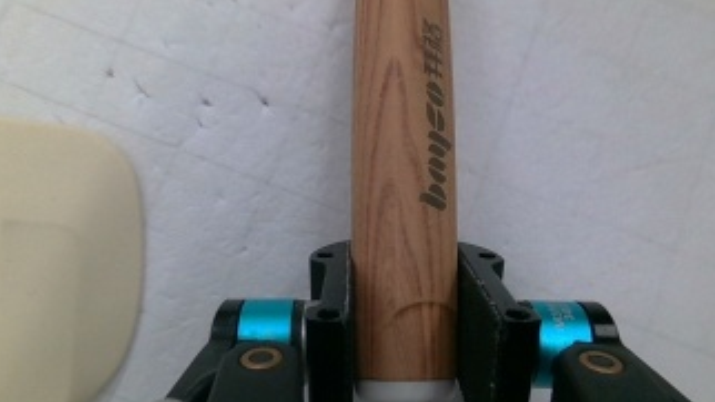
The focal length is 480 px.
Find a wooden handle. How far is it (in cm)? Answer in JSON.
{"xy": [403, 129], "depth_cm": 8.5}
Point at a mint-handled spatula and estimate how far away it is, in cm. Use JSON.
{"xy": [36, 269], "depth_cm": 10.5}
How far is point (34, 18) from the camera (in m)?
0.120
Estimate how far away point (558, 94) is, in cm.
11.7
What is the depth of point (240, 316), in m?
0.077
